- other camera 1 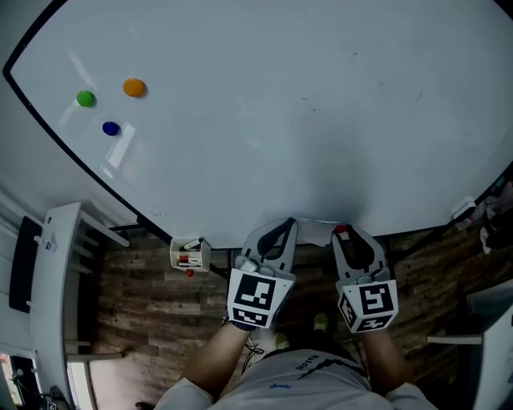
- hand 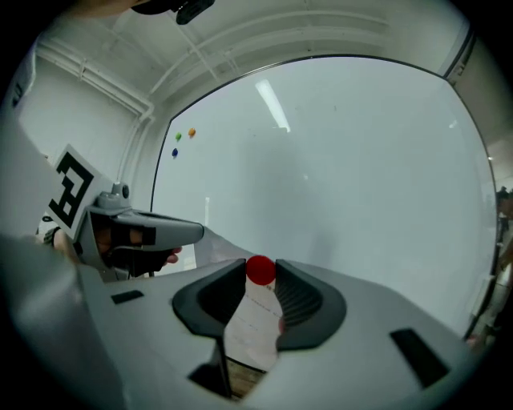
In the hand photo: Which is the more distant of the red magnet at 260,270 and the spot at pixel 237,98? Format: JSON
{"estimate": "spot at pixel 237,98"}
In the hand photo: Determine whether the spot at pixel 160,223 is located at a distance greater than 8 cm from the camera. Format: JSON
{"estimate": true}
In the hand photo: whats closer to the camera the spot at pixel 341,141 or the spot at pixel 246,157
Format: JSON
{"estimate": "spot at pixel 341,141"}
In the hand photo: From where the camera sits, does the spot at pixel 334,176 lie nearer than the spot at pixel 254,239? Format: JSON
{"estimate": true}
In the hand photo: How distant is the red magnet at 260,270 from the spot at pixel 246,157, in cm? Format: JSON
{"estimate_cm": 20.4}
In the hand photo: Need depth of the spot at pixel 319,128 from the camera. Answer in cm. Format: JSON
{"estimate_cm": 18.0}
